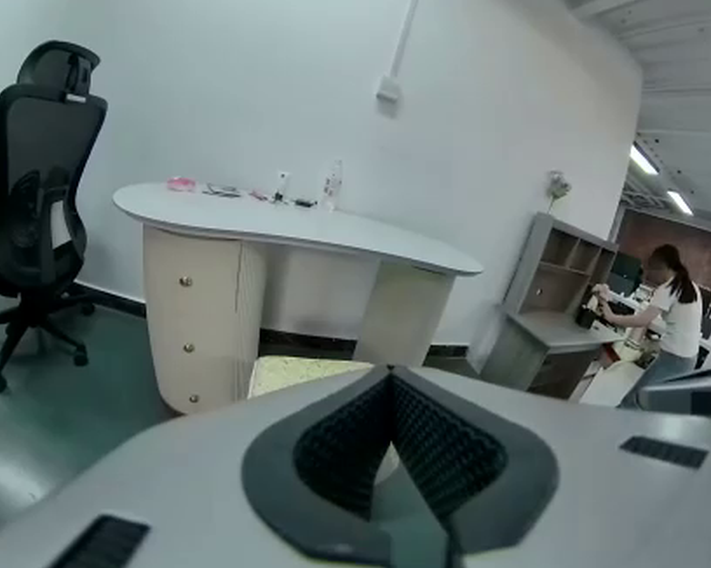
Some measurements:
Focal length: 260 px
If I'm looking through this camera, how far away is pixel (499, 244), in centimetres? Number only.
139.1

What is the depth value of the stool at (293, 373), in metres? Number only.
0.686

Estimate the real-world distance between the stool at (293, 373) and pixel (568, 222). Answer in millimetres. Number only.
1906

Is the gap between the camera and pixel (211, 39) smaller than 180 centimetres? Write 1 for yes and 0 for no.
1

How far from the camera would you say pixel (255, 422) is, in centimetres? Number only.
7.7

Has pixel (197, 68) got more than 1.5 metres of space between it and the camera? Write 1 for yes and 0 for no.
0

